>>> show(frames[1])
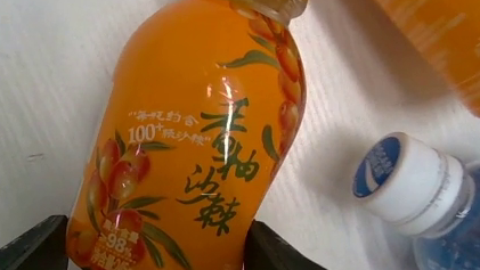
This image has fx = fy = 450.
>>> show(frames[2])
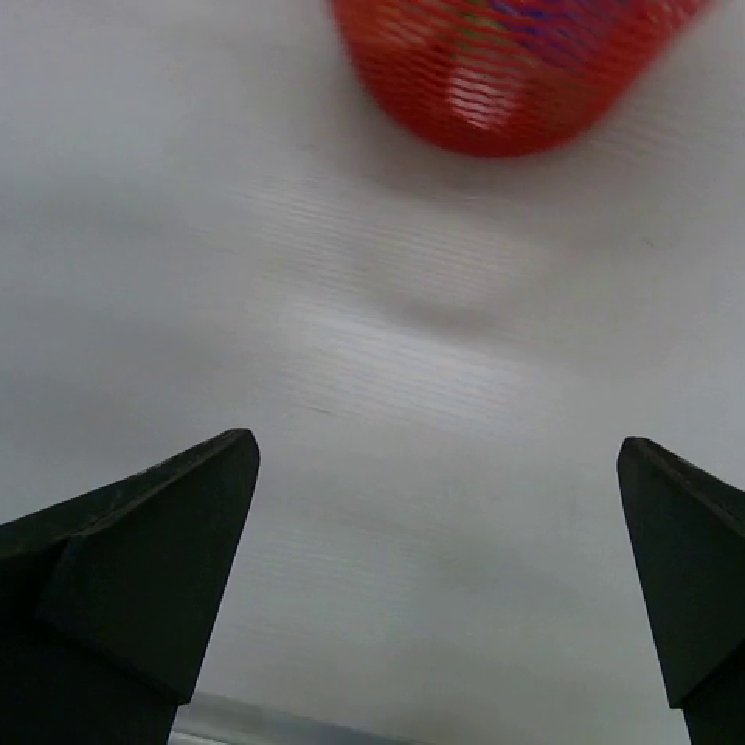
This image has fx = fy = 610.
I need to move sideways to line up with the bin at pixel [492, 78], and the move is 20 mm to the right.
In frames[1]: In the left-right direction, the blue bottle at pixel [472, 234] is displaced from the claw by 108 mm to the right.
